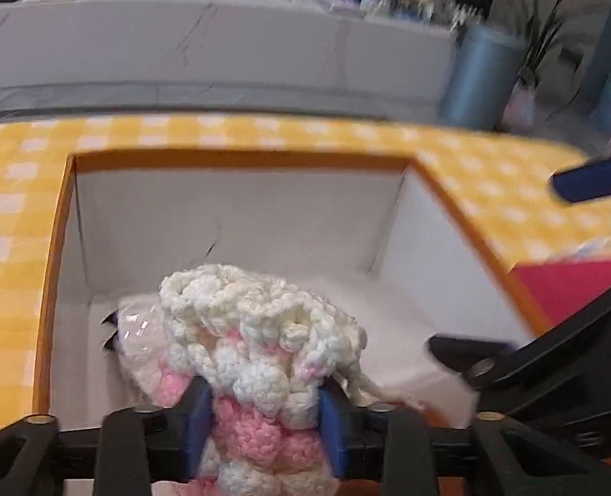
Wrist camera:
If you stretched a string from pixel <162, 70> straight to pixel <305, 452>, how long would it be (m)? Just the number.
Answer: 1.69
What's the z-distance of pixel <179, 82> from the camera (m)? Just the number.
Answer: 1.64
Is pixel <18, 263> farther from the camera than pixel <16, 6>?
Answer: no
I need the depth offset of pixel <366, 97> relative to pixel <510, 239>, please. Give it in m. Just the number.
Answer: 1.36
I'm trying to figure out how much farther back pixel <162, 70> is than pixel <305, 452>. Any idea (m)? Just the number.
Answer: 1.46
